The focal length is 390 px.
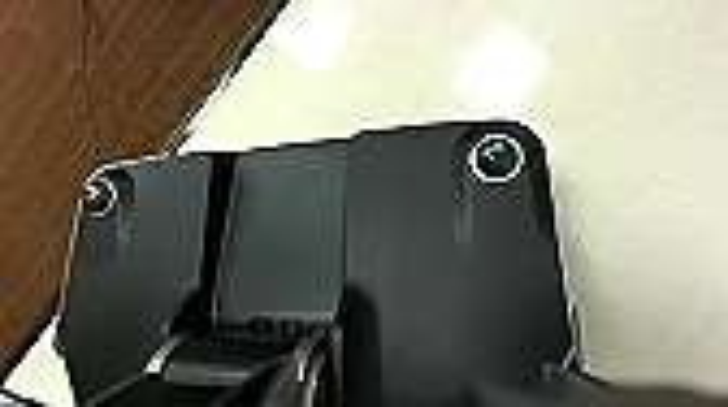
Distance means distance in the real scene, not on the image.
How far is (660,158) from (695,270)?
0.589 ft

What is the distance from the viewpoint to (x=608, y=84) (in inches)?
25.91

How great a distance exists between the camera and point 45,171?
3.145ft

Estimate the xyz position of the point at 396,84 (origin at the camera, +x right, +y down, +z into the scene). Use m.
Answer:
(0.064, -0.229, 0.752)

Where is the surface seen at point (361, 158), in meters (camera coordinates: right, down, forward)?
(-0.001, -0.054, 0.464)

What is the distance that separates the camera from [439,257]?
409mm

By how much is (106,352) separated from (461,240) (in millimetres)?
467

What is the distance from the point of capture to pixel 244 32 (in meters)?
0.854

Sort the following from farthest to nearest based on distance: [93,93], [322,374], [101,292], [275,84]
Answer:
[93,93], [275,84], [101,292], [322,374]

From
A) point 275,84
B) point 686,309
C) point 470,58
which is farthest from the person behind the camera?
point 275,84

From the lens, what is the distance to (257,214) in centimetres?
51.1

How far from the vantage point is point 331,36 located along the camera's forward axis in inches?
31.54

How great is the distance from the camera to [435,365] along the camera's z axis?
0.387 metres

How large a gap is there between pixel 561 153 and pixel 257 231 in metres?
0.508

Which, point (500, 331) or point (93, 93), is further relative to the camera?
point (93, 93)

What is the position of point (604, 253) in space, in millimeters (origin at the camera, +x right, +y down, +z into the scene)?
(383, 79, 621)

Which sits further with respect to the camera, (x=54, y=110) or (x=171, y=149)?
(x=54, y=110)

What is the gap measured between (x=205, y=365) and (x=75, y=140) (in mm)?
831

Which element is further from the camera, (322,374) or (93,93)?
(93,93)

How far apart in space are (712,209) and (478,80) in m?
0.416

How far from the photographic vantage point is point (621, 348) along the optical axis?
0.597 meters

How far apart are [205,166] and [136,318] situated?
0.699 ft

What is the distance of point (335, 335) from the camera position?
384 mm
